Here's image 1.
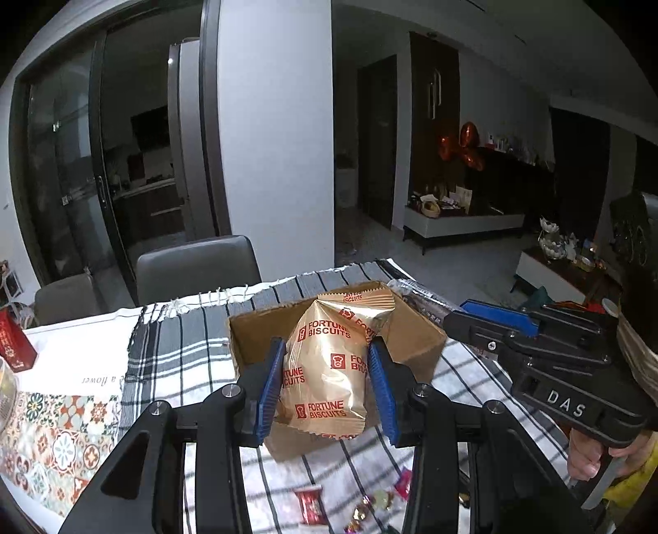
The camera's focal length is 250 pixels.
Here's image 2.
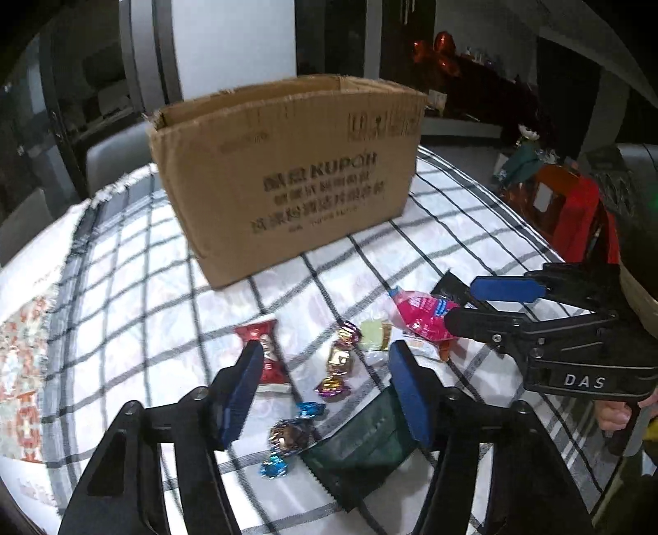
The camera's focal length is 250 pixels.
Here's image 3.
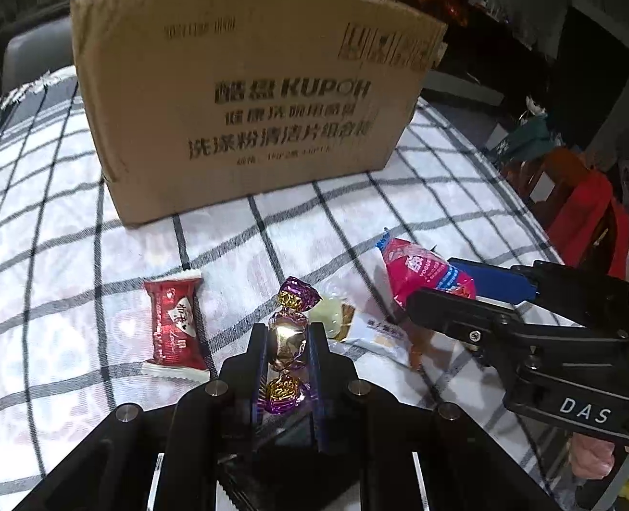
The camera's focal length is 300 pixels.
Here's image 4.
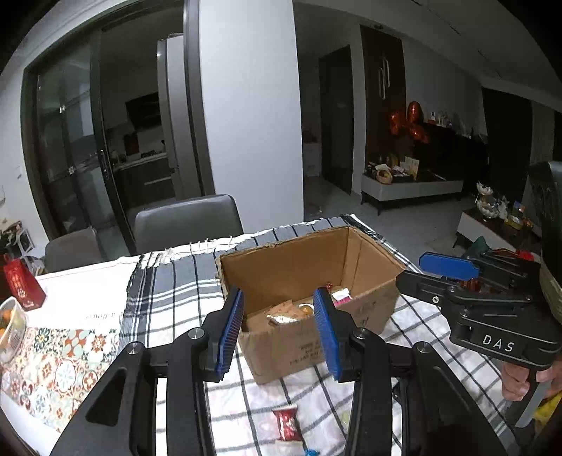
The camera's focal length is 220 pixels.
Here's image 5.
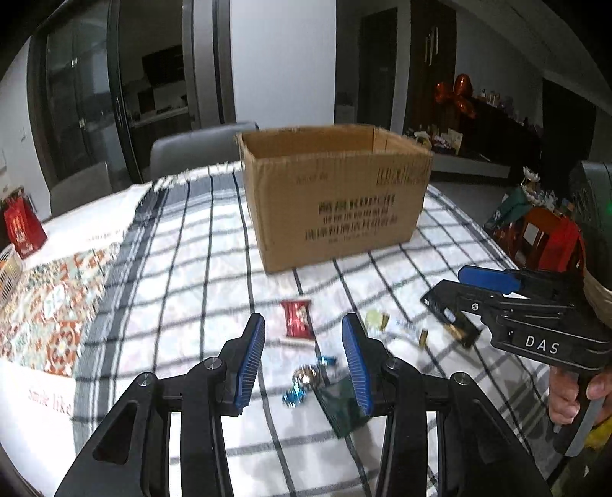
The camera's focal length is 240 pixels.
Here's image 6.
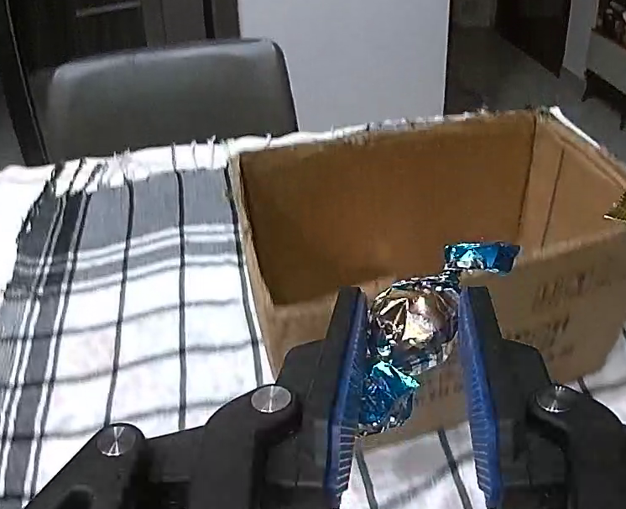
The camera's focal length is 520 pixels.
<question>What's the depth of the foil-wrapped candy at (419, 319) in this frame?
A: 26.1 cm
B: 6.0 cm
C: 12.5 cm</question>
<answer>C</answer>
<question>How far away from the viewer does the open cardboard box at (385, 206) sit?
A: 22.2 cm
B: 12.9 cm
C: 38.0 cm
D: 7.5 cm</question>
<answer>C</answer>
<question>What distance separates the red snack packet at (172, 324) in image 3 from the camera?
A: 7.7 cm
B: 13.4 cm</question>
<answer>B</answer>
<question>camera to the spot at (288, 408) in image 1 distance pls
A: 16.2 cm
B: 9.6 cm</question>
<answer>B</answer>
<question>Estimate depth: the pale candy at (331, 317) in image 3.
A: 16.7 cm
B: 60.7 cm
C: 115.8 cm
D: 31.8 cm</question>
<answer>A</answer>
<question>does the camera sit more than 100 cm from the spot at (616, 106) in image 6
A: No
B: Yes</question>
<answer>B</answer>
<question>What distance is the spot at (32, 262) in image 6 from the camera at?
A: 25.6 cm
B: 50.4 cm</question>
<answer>B</answer>
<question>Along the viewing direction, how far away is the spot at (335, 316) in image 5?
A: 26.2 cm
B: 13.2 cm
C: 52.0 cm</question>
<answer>A</answer>
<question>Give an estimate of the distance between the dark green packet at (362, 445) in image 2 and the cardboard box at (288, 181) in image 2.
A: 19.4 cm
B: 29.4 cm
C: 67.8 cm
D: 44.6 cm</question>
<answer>A</answer>
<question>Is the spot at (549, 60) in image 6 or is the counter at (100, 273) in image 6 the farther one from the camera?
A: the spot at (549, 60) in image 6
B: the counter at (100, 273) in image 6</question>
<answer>A</answer>
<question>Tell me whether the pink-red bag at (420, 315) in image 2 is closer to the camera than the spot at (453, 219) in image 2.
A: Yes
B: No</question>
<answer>A</answer>
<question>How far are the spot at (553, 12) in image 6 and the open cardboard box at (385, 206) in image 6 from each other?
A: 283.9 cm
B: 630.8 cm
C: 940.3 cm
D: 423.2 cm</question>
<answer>A</answer>
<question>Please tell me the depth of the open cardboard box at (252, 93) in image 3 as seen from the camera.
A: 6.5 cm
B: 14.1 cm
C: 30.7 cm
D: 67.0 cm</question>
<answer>B</answer>
